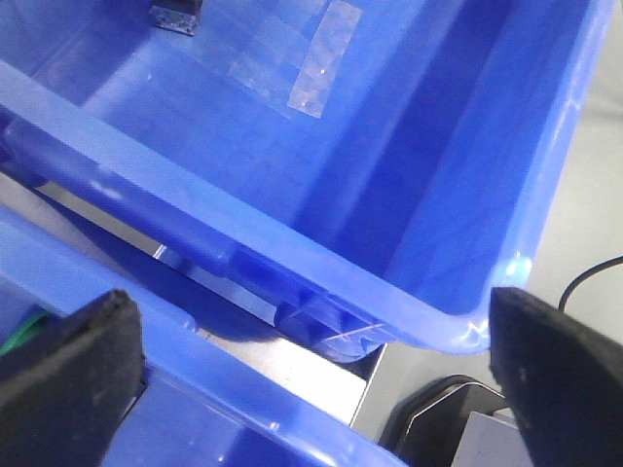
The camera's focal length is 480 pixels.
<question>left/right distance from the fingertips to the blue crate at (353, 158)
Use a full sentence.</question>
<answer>The sideways correction needed to align the end effector with the blue crate at (353, 158) is 1.5 inches to the right.</answer>
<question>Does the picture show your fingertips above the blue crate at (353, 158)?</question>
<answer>No.</answer>
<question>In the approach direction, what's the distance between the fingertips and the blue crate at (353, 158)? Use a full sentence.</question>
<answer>The forward offset of the blue crate at (353, 158) from the gripper's fingertips along the approach axis is 11.3 inches.</answer>
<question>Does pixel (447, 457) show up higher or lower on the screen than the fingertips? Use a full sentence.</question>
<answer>Pixel (447, 457) is lower in the photo.</answer>
